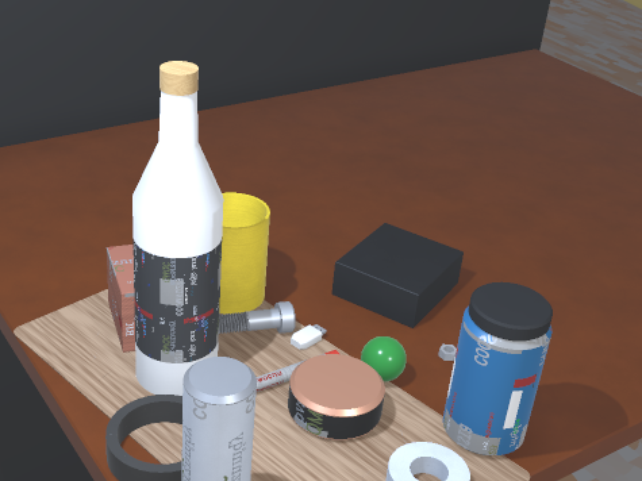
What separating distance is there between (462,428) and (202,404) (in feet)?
0.860

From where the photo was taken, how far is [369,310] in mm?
1006

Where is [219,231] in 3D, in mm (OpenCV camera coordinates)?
(-86, -7, 801)

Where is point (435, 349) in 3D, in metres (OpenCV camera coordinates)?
(0.115, 0.109, 0.959)

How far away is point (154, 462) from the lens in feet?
2.588

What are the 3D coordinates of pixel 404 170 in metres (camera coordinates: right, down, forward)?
(0.114, -0.095, 1.301)

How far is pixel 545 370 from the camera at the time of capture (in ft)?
3.099

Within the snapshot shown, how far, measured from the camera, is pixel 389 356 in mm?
880

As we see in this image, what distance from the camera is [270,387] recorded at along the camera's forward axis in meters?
0.879

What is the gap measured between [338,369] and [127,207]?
41.6 cm

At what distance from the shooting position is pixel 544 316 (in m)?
0.773

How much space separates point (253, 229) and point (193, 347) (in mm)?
152

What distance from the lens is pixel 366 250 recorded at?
1030 mm

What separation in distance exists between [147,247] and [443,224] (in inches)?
19.48

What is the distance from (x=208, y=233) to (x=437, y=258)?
327 mm

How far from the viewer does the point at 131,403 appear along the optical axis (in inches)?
31.96

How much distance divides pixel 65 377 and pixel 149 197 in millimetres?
214

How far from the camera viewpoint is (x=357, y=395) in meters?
0.831
